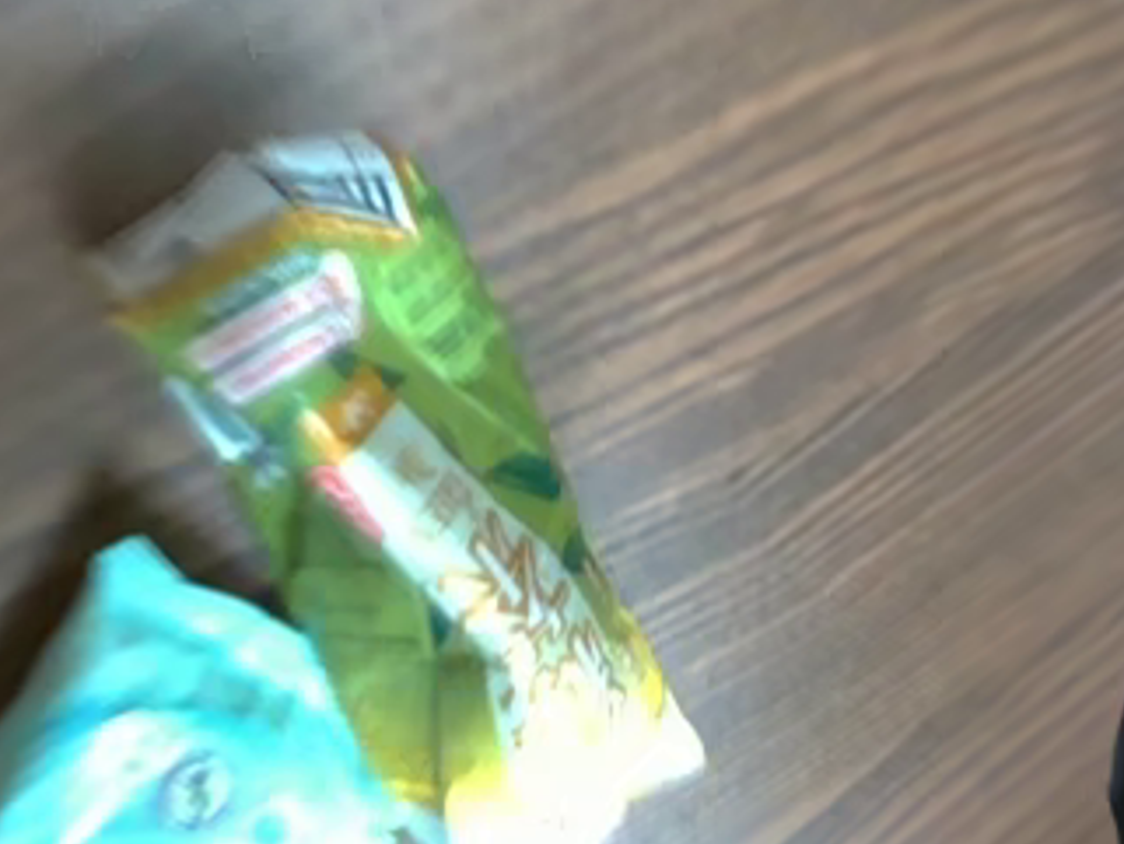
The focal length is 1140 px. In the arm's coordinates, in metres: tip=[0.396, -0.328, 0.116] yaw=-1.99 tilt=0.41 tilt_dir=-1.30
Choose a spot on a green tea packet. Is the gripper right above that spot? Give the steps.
Green tea packet: at (309, 313)
Going straight down, the gripper lands at: (333, 455)
Offset right in the image ≈ -0.002 m
Offset up in the image ≈ 0.019 m
Image right, in the arm's axes = (cos(yaw), sin(yaw)) = (cos(-1.99), sin(-1.99)) = (-0.407, -0.913)
Image up, in the arm's axes = (-sin(yaw), cos(yaw)) = (0.913, -0.407)
Move = offset right * image right + offset up * image up = -0.002 * (-0.407, -0.913) + 0.019 * (0.913, -0.407) = (0.018, -0.006) m
New position = tip + move = (0.396, -0.328) + (0.018, -0.006) = (0.414, -0.334) m
Distance to move = sqrt(0.018^2 + (-0.006)^2) = 0.019 m
Lined up (within 0.02 m)? 0.019 < 0.02, so yes
